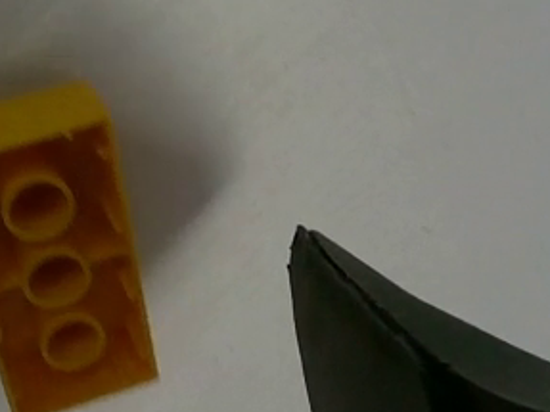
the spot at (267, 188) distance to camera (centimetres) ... 17.9
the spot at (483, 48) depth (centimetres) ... 18.8
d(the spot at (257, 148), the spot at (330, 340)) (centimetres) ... 6.1
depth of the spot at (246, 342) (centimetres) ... 20.0
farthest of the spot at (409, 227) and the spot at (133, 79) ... spot at (409, 227)
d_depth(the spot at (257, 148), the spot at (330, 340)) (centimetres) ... 4.9
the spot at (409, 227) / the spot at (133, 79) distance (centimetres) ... 8.9
